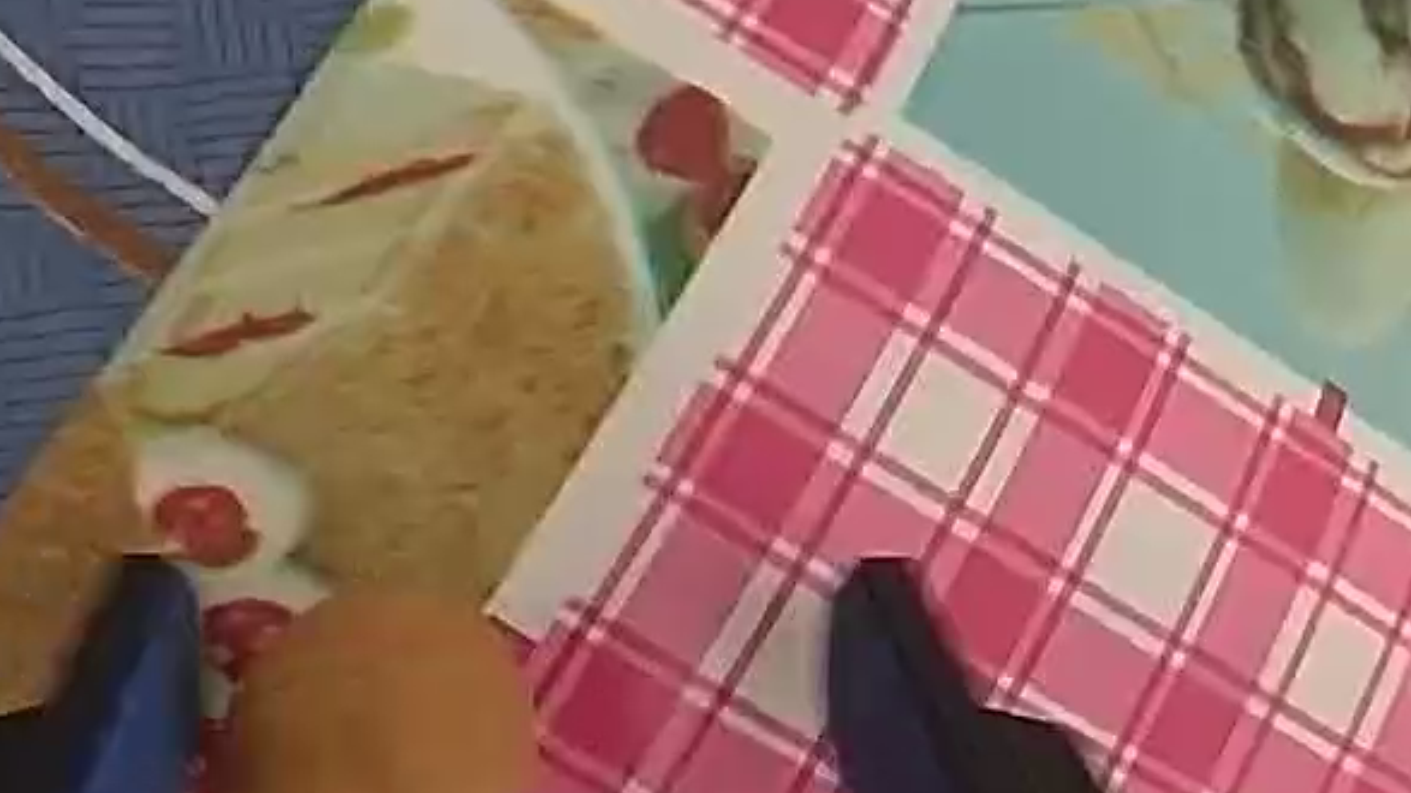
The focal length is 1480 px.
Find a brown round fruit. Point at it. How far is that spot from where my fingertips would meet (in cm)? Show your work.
Where the fingertips would meet: pixel (498, 599), depth: about 13.1 cm
Brown round fruit: pixel (380, 726), depth: about 10.7 cm
Ahead = object depth - fingertip depth = 10.7 - 13.1 = -2.4 cm
Right of the fingertips: about -0.9 cm
Down from the fingertips: about 0.4 cm
Straight-line distance = sqrt(ahead^2 + right^2 + down^2) = sqrt((-2.4)^2 + (-0.9)^2 + 0.4^2) = 2.6 cm
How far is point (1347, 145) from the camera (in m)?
0.155
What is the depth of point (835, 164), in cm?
14.8
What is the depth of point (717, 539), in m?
0.135
